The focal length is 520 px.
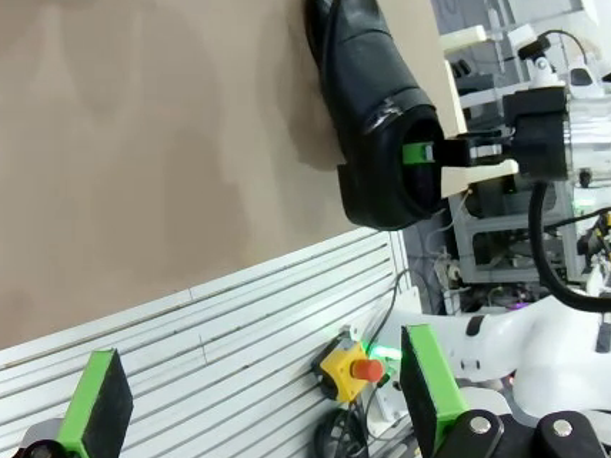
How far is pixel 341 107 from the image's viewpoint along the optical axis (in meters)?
0.514

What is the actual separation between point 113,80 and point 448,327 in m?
0.682

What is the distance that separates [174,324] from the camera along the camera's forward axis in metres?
0.661

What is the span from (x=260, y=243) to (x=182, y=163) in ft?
0.446

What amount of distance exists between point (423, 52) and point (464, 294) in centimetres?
226.7

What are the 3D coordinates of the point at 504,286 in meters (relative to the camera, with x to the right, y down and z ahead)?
(1.143, 0.331, 2.823)

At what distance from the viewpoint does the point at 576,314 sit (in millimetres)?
763

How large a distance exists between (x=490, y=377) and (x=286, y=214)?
47.5 centimetres

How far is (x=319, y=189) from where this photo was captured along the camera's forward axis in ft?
2.222

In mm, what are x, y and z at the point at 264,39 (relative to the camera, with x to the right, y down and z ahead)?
(-48, -238, 622)

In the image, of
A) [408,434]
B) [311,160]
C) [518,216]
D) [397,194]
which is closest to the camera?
[397,194]

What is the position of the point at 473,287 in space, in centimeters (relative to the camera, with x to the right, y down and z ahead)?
(99.1, 34.8, 295.1)

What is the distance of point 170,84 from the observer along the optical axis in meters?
0.515

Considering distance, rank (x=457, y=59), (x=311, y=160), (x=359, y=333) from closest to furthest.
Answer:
(x=311, y=160)
(x=359, y=333)
(x=457, y=59)

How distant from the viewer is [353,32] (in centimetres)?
51.2

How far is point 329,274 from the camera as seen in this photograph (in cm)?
89.0

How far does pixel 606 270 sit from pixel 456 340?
7.057 feet

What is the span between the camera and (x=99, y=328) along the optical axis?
1.907 feet

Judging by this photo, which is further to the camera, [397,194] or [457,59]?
[457,59]

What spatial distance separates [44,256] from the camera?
1.339 ft

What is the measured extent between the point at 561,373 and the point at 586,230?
1894mm

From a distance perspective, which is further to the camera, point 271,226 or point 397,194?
point 271,226

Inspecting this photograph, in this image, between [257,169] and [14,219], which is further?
[257,169]
